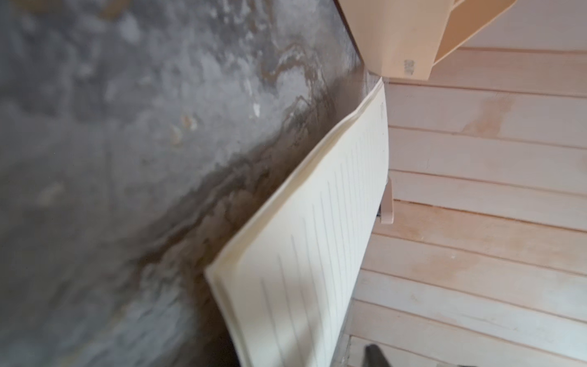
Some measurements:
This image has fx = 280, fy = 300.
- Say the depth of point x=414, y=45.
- About 0.133 m.
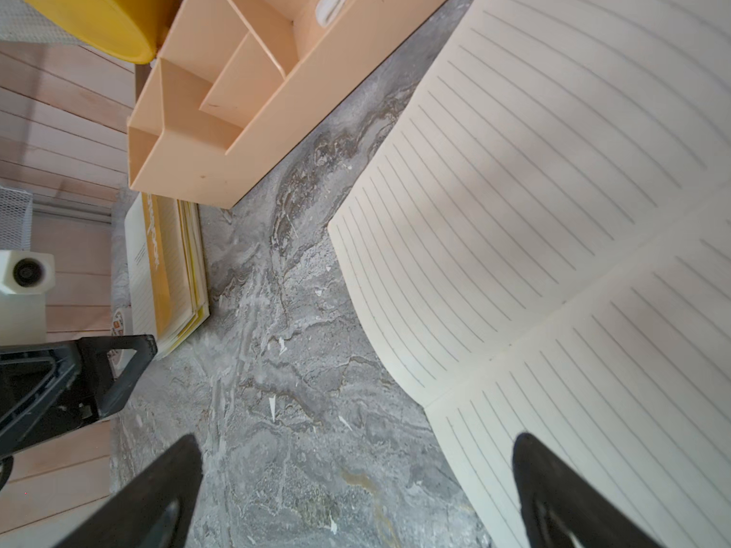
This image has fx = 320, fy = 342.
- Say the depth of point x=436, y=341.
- About 0.182 m.
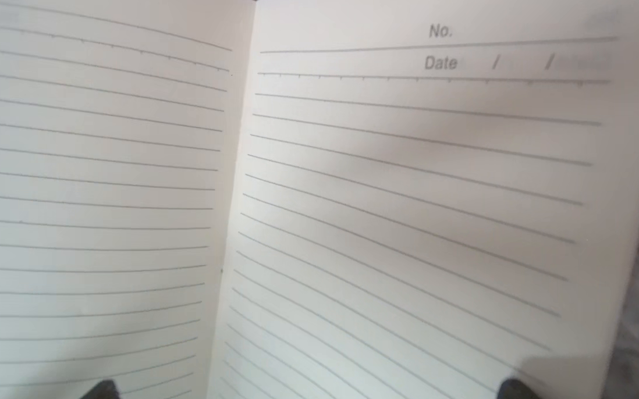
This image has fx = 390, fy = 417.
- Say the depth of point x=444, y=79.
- About 0.109 m.
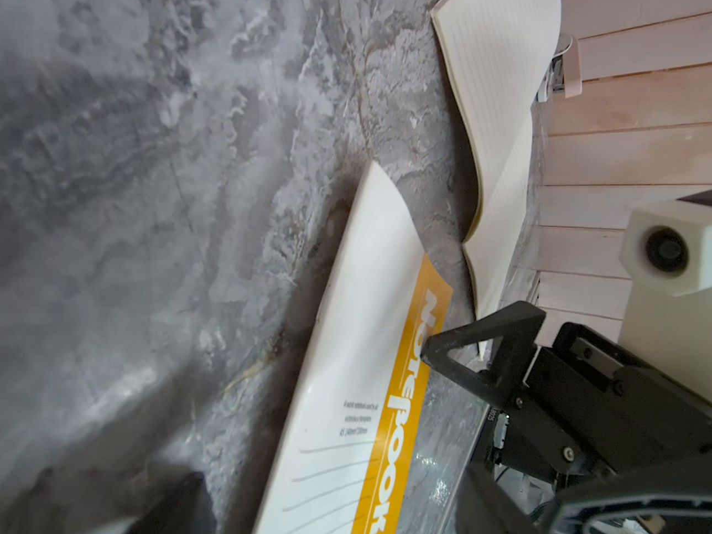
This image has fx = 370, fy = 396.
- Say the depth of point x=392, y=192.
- About 0.154 m.
